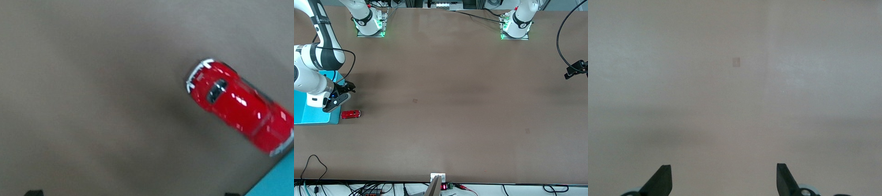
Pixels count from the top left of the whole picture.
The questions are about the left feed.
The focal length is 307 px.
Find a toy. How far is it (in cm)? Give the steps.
Pixel: (243, 108)
Endpoints: (192, 69), (289, 143)
Size in the image = sqrt((289 - 192)**2 + (143 - 69)**2) = 122 px
Actual size ~ 11.5 cm
Distance = focal length * actual size / size in the image = 307 * 11.5 / 122 = 28.9 cm
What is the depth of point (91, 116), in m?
0.319
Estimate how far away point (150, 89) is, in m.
0.309
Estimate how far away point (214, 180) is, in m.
0.324
